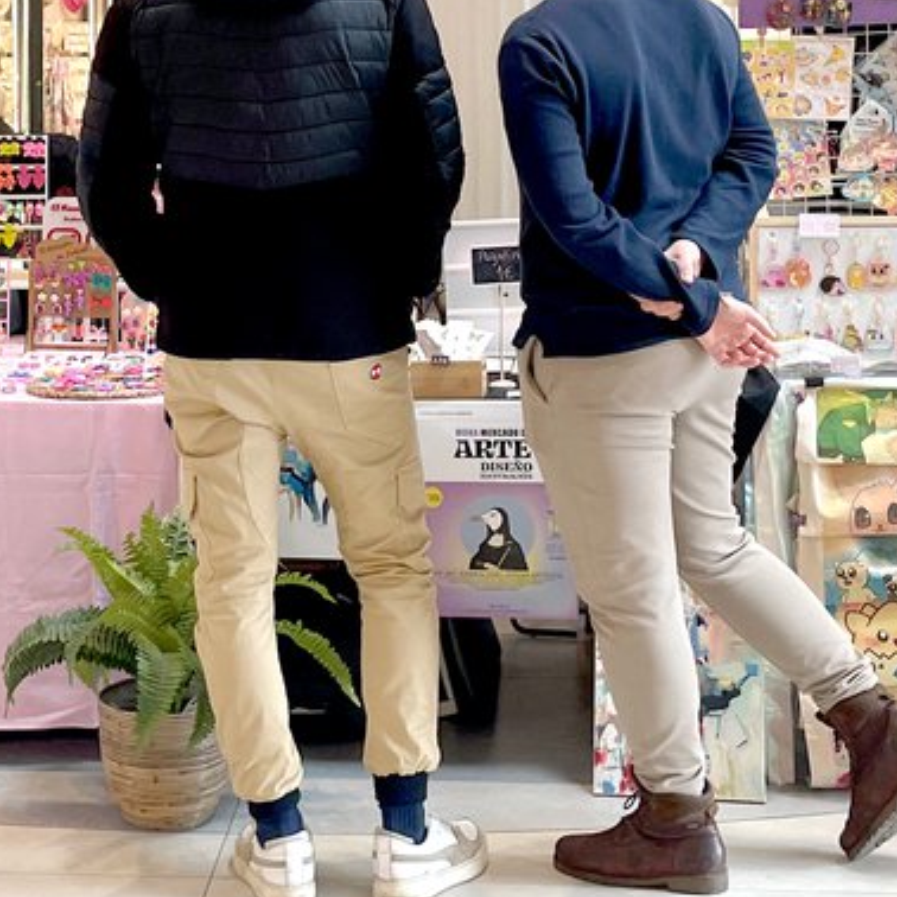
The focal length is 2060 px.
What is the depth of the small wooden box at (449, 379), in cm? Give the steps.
Edge pixels: (411, 380), (487, 378)
True size ≈ 14.8 cm
Size in the image = sqrt((487 - 411)^2 + (380 - 378)^2) = 76 px
Depth = focal length * true size / size in the image = 2060 * 14.8 / 76 = 401.2 cm
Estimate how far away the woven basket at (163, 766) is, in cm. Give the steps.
Edge pixels: (129, 682), (129, 827)
True size ≈ 26.5 cm
Size in the image = 827 - 682 = 145 px
Depth = focal length * true size / size in the image = 2060 * 26.5 / 145 = 376.5 cm
